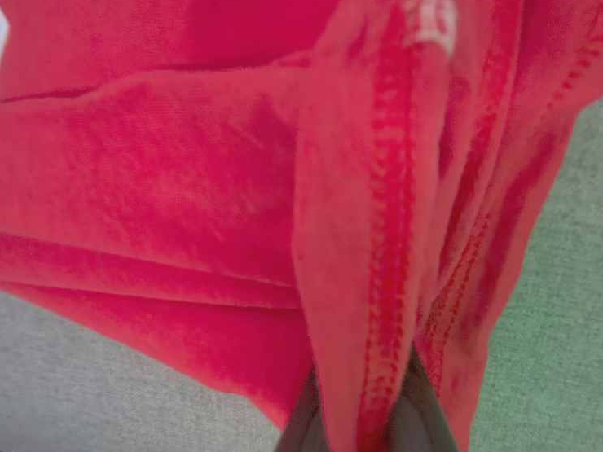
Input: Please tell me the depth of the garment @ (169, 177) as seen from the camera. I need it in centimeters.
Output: 10 cm.
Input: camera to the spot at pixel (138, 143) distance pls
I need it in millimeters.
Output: 102 mm.
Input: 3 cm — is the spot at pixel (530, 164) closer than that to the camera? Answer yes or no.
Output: No.
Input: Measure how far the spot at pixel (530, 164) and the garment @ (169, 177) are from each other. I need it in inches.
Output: 3 in.
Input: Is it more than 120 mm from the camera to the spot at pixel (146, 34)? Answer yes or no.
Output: No.
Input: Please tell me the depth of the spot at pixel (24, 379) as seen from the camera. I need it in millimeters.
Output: 146 mm.
